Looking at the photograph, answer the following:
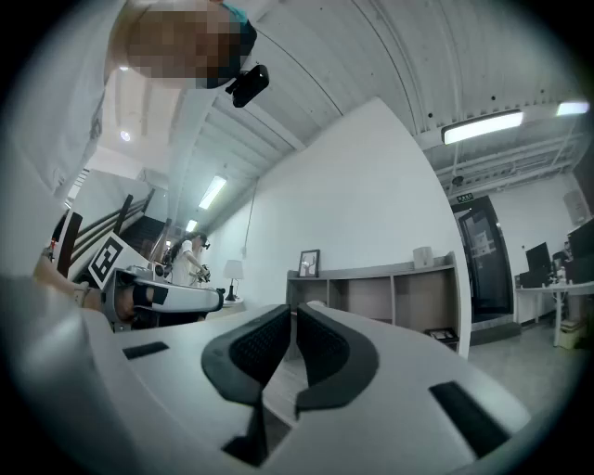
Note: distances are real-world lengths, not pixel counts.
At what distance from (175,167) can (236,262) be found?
1.686 metres

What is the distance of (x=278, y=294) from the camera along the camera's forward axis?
1128mm

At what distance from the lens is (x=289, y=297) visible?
0.900 meters

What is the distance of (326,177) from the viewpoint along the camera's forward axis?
1146mm

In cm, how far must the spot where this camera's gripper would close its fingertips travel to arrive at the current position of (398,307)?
73.9

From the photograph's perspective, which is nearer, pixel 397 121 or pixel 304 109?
pixel 397 121

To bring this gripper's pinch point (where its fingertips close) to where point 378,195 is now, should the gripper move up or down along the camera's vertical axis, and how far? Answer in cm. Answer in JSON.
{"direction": "up", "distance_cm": 30.6}

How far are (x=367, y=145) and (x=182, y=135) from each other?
6.500ft

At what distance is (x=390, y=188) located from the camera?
74.0cm

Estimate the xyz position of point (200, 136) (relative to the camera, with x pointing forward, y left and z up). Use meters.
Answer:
(1.343, 1.195, 1.238)

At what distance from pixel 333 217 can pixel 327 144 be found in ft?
2.788

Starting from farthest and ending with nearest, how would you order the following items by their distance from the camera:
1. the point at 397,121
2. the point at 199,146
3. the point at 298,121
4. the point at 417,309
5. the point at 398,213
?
the point at 199,146 > the point at 298,121 > the point at 397,121 > the point at 398,213 > the point at 417,309

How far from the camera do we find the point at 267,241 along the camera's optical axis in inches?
57.17

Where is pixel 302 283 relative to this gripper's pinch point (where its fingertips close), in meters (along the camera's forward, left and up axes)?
(0.840, -0.046, -0.280)

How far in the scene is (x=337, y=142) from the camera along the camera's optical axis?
1.169 m

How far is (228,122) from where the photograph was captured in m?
1.253

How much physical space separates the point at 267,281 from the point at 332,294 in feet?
2.400

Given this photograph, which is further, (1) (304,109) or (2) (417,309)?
(1) (304,109)

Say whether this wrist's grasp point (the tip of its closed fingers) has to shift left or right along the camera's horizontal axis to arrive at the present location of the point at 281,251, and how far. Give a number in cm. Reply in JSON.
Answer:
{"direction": "left", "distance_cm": 12.7}

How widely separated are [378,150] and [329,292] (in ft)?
3.362

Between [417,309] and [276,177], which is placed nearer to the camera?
[417,309]

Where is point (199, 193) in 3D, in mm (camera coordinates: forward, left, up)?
(2192, 1759, 763)

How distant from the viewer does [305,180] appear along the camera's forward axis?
4.345 ft

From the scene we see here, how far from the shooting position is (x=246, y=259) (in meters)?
1.676

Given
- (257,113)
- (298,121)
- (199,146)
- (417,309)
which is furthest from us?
(199,146)

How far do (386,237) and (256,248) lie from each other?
1302 mm

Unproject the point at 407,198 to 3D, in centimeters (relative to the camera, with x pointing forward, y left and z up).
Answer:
(65.4, -62.5, 21.1)
